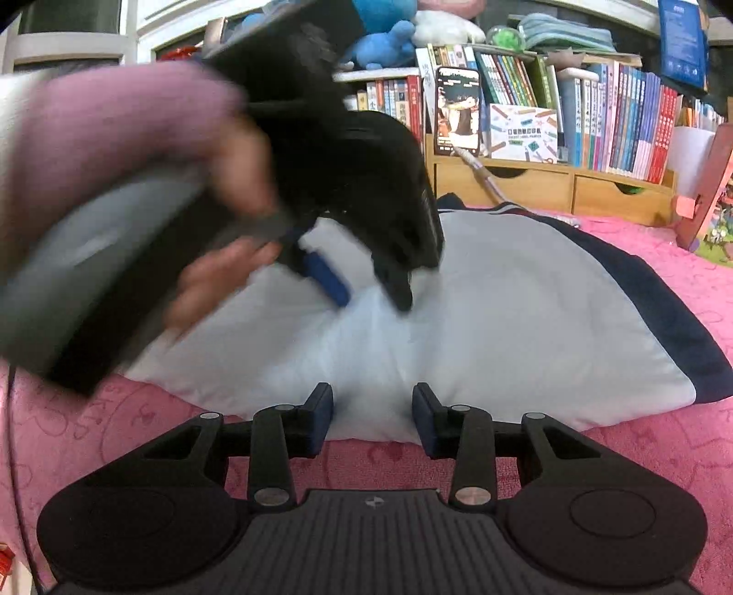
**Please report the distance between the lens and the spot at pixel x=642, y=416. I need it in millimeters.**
133 mm.

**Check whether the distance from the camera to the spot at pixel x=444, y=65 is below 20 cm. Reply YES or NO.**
NO.

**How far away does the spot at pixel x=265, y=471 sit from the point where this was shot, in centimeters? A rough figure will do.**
6 cm.

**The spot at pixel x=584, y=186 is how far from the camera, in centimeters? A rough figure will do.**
46 cm.

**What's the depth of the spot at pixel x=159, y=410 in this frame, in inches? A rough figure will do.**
6 in.

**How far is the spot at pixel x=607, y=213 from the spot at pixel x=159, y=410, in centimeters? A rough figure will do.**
64 cm.

